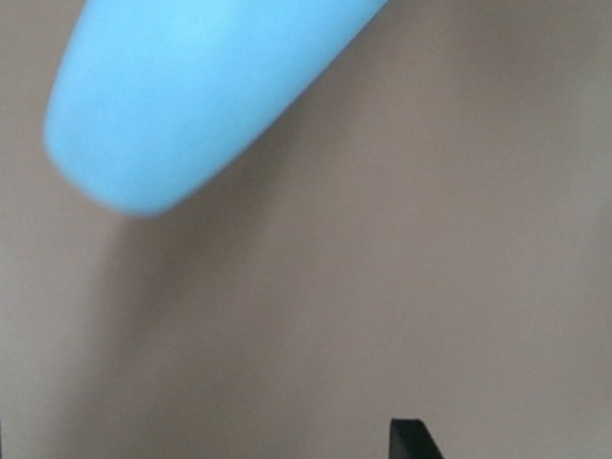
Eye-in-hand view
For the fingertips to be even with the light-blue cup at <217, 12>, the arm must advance 8.6 cm.
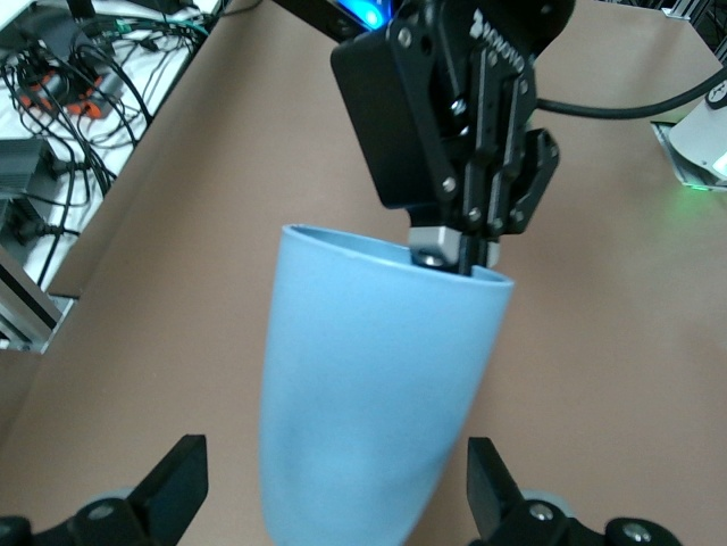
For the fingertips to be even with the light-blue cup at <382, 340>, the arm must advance 1.8 cm.
